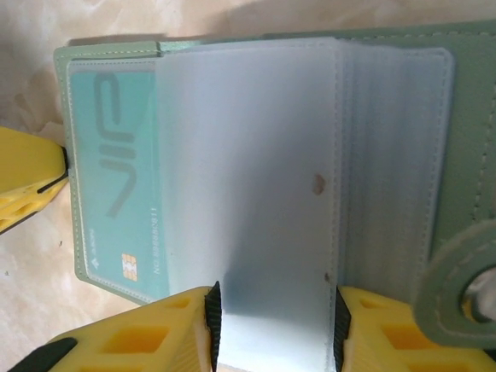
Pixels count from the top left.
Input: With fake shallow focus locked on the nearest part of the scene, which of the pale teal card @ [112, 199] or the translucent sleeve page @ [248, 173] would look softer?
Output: the pale teal card
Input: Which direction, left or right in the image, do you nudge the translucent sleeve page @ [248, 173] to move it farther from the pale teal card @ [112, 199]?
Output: right
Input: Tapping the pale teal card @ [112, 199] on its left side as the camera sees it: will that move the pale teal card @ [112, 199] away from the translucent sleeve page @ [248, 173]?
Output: no
